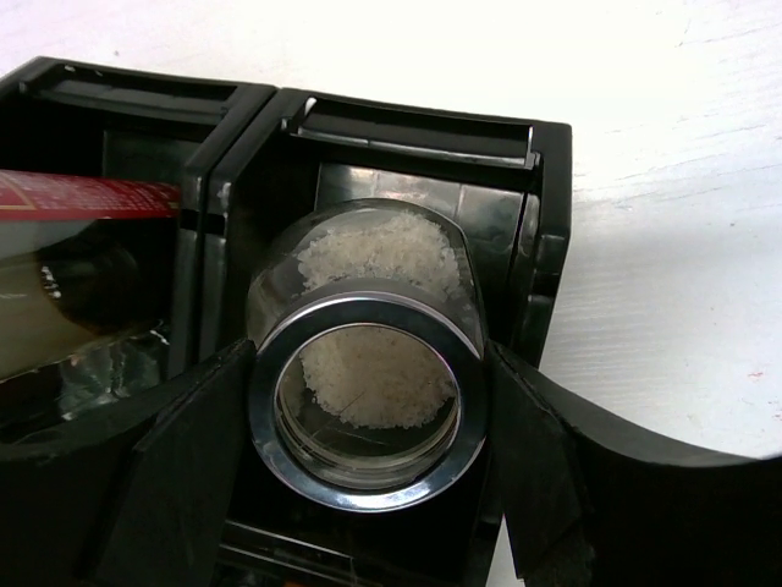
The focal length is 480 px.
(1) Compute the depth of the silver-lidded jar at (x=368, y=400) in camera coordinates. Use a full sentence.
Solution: Relative to the camera, the silver-lidded jar sits at a depth of 14.2 cm.
